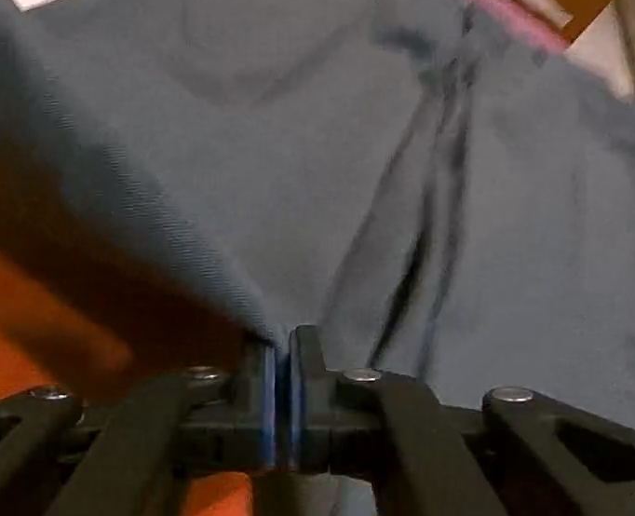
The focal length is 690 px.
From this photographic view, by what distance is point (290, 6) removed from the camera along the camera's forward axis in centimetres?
44.2

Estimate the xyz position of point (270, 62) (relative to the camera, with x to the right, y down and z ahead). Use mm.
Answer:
(-28, -117, 407)

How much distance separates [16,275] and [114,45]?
155 mm

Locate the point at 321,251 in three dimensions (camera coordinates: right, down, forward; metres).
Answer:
(0.002, -0.003, 0.334)

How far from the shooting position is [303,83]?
1.344ft

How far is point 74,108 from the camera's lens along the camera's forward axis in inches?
5.83

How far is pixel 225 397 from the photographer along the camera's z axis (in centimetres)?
10.8

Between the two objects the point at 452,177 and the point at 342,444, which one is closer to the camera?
the point at 342,444

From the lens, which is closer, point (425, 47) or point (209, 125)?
point (209, 125)

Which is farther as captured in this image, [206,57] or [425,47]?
[425,47]

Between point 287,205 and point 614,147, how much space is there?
284mm

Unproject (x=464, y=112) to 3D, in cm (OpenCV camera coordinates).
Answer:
(10.5, -10.2, 48.1)

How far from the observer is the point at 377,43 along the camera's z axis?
46.4 cm

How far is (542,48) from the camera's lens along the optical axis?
0.575 meters

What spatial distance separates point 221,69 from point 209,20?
0.131 feet

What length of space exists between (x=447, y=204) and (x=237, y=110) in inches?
5.42

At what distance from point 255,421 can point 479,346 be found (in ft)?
0.950

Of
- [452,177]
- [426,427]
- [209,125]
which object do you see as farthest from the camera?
[452,177]

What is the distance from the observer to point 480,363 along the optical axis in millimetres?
367

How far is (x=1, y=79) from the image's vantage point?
15.1 centimetres

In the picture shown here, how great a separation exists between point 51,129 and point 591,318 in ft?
1.166

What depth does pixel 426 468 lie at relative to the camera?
7.5 cm

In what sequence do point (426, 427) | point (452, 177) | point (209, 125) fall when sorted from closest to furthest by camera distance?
point (426, 427), point (209, 125), point (452, 177)
